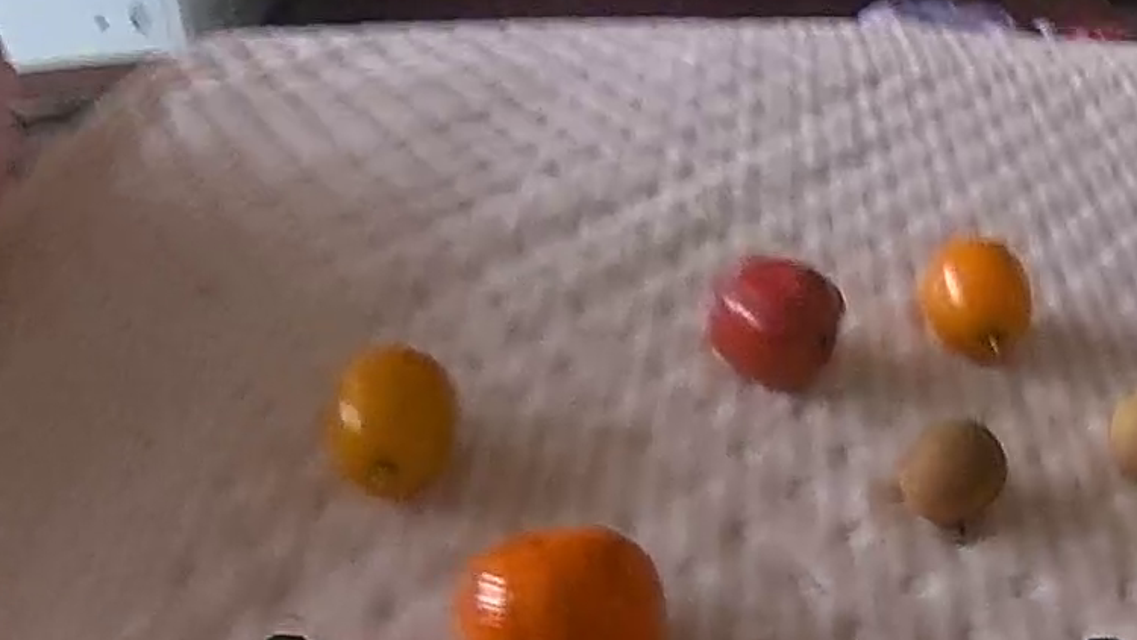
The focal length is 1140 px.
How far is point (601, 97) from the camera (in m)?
0.46
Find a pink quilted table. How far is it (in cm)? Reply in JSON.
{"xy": [551, 164], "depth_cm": 41.3}
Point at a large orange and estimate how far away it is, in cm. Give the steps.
Position in the image: (561, 614)
Opposite edges: (454, 618), (666, 618)
Span in pixels = 666 - 454 = 212 px
Physical span ≈ 4.1 cm
Distance from the camera = focal length · physical span / span in pixels = 1140 · 4.1 / 212 = 22.0 cm
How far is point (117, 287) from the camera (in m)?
0.34
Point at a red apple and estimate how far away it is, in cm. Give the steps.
Position in the image: (773, 323)
Opposite edges: (710, 307), (837, 339)
Span in pixels = √((837 - 710)² + (339 - 307)²) = 131 px
Physical span ≈ 3.4 cm
Distance from the camera = focal length · physical span / span in pixels = 1140 · 3.4 / 131 = 29.6 cm
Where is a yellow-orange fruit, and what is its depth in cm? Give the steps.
Position in the image: (391, 422)
Opposite edges: (378, 497), (411, 346)
Span in pixels = √((411 - 378)² + (497 - 346)²) = 155 px
Physical span ≈ 3.8 cm
Distance from the camera = focal length · physical span / span in pixels = 1140 · 3.8 / 155 = 27.9 cm
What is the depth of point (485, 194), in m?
0.39
